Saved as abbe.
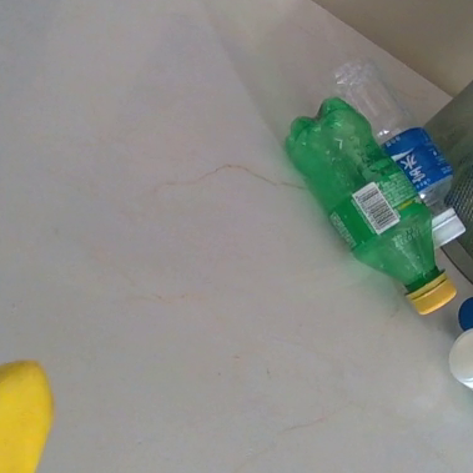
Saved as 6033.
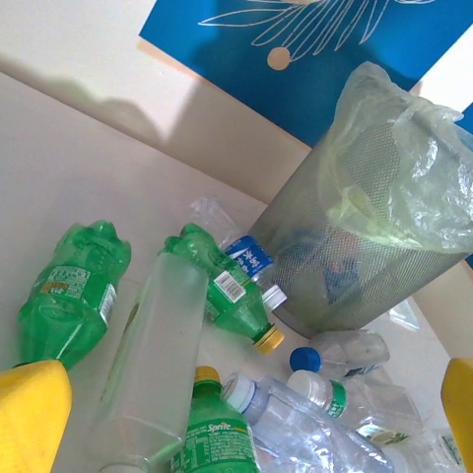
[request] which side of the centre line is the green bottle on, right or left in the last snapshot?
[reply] Left.
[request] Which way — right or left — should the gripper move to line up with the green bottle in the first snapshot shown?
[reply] Right.
